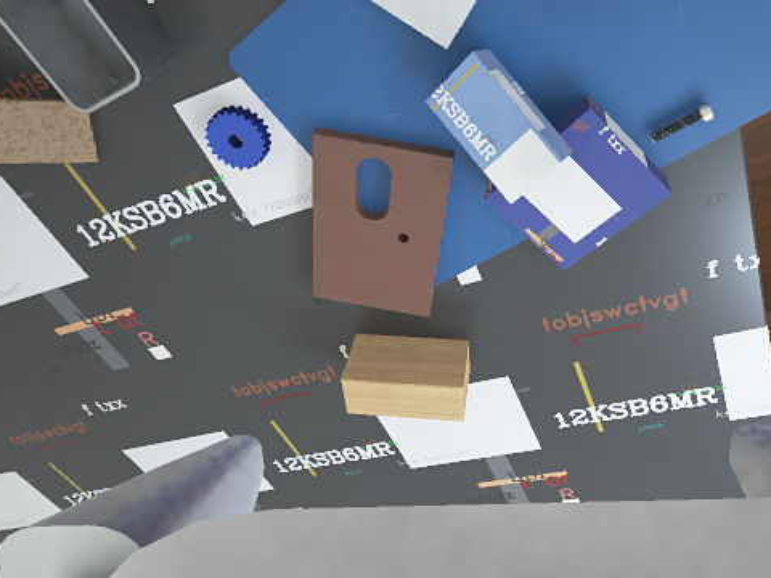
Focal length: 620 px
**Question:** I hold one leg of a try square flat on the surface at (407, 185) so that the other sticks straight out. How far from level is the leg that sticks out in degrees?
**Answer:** 90

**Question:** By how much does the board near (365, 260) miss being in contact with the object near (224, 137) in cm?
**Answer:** 3

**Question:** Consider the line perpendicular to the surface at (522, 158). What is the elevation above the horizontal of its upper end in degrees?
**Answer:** 69

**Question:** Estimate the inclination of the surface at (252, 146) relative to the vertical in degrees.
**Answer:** 89

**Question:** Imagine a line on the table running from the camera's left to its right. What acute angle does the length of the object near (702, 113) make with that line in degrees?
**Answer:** 37

